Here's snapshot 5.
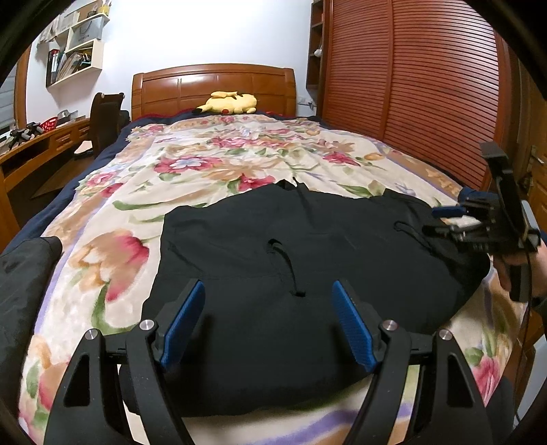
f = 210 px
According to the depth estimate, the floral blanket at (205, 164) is 522 mm from the camera.
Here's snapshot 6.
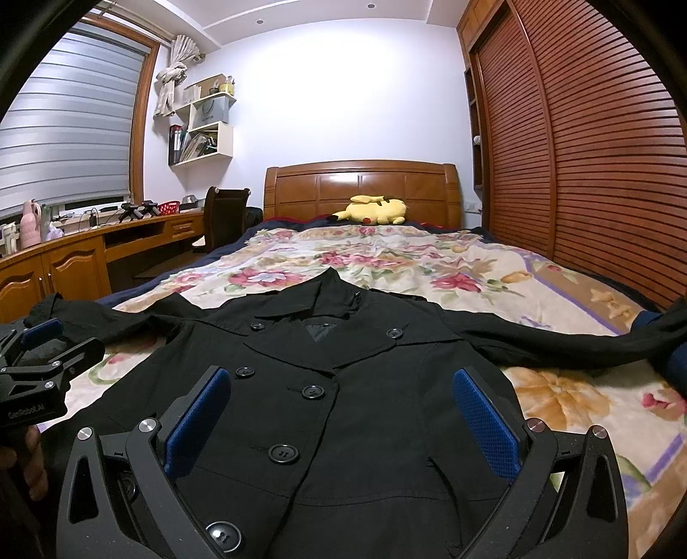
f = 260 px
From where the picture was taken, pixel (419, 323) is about 291 mm away.
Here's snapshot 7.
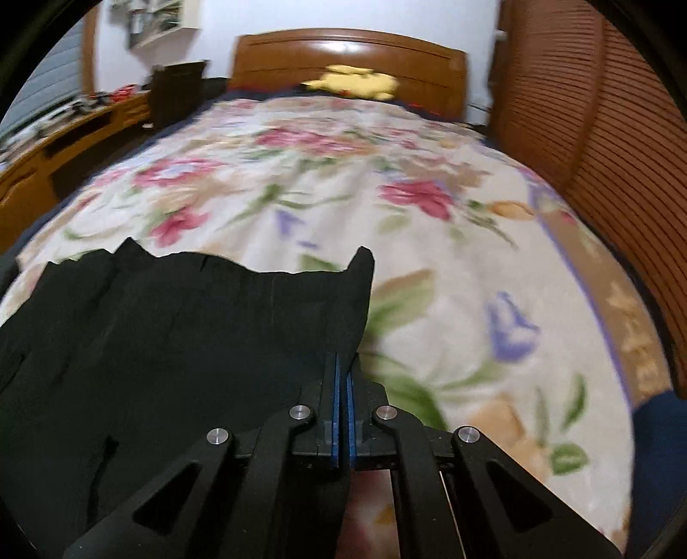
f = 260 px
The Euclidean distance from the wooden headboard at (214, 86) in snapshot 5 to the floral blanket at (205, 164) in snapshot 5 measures 1189 mm.
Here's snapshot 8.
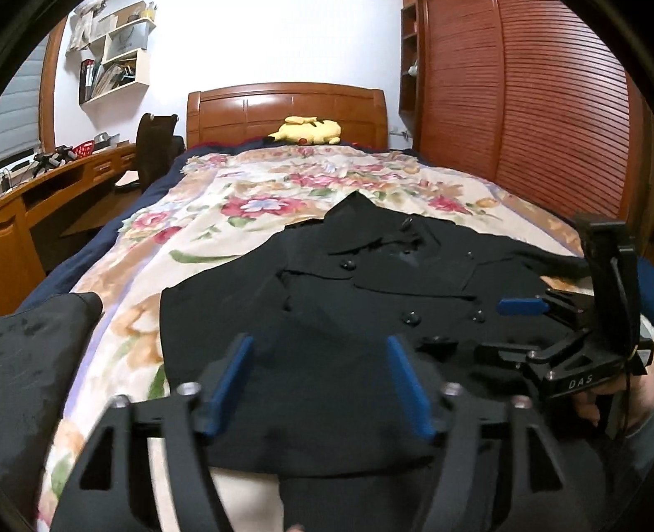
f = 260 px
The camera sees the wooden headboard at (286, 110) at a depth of 1355 mm.
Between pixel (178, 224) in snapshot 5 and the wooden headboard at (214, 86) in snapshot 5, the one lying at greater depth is the wooden headboard at (214, 86) in snapshot 5.
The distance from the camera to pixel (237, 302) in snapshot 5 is 160 mm.
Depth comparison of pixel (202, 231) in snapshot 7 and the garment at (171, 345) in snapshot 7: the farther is pixel (202, 231) in snapshot 7.
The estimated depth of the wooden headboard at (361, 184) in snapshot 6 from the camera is 1653 mm.
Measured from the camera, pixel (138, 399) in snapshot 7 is 128 mm away.
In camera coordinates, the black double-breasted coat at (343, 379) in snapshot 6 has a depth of 215 mm.
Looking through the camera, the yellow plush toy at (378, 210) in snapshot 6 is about 1502 mm away.
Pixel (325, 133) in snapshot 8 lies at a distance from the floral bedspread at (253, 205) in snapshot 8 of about 1010 mm.
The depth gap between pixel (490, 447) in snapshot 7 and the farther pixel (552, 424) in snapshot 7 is 66 mm.
